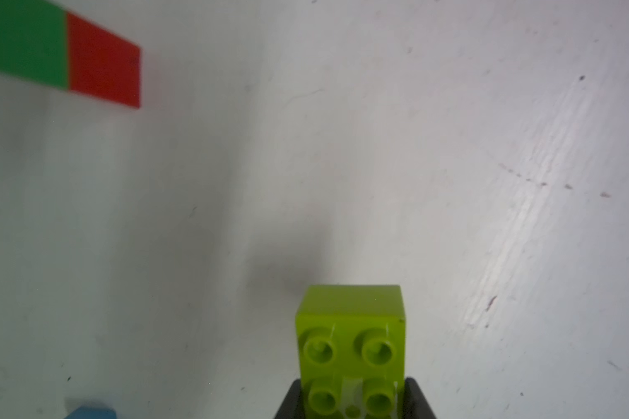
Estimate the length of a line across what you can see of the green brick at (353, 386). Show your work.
True span ~ 2.9 cm
Edges: (302, 386), (403, 386)
Apparent span = 403 - 302 = 101 px
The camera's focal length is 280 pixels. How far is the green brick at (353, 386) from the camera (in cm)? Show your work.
Distance from the camera = focal length * true span / apparent span = 280 * 2.9 / 101 = 8.0 cm
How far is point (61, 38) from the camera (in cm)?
12.3
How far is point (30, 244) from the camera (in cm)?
19.2
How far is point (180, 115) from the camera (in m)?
0.163
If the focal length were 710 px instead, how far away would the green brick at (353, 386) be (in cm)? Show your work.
Distance from the camera = focal length * true span / apparent span = 710 * 2.9 / 101 = 20.4 cm
